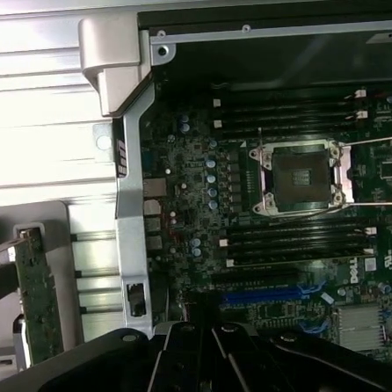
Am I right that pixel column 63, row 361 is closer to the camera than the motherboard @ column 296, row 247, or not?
yes
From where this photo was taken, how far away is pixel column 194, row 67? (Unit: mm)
Measured from the camera, pixel column 194, row 67 is 269 mm away.
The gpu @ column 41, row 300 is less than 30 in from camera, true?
yes
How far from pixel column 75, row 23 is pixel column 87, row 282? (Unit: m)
The direct distance between pixel column 87, row 282 and pixel column 75, row 23 works out to 0.275 m.
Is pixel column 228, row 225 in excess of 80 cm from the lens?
no
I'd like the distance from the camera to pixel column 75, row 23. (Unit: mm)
The depth of pixel column 75, row 23 is 358 mm.
